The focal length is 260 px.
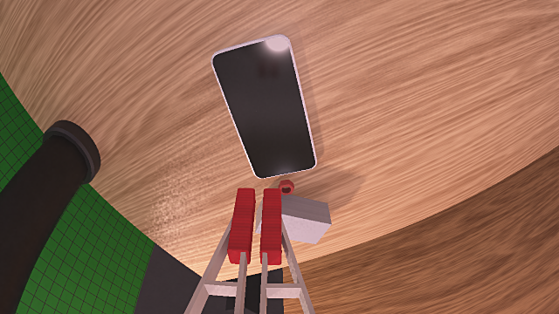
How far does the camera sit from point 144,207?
32.3cm

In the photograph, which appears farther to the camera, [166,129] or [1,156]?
[1,156]

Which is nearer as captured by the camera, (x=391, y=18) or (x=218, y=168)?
(x=391, y=18)

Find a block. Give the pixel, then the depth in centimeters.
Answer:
[300,218], 28.2 centimeters

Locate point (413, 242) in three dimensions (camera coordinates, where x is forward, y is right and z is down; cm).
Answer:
(64.6, 38.2, 24.5)

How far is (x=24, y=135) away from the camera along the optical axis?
1.263 feet

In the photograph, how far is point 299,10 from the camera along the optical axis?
0.186 m

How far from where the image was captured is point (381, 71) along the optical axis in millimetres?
218

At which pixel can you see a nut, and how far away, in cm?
(286, 184), 28.6 cm

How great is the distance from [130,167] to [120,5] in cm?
18.7

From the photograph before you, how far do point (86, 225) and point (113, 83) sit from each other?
1.506ft

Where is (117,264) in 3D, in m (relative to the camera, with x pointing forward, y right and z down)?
(0.518, -0.401, 0.267)

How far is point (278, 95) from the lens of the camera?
22.4 cm

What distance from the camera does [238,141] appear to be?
10.31 inches

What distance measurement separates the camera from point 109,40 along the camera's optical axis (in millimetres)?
190

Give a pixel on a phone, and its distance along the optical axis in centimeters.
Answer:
(266, 105), 22.9 centimeters

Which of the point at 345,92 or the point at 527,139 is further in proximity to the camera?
the point at 527,139

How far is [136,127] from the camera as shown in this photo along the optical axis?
0.248 meters

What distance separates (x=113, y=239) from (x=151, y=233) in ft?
0.985

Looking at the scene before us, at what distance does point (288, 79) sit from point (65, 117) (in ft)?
0.867
